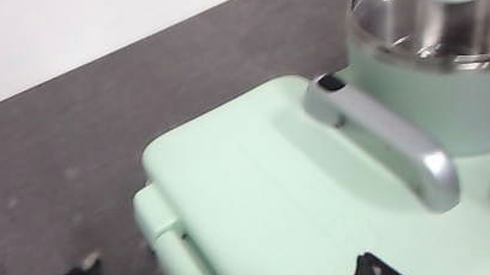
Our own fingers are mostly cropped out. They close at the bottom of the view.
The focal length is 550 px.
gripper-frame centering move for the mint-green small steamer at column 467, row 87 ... 16.4 cm right, then 2.7 cm down
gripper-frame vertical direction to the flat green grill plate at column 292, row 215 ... down
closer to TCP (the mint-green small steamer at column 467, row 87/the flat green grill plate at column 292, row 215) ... flat green grill plate
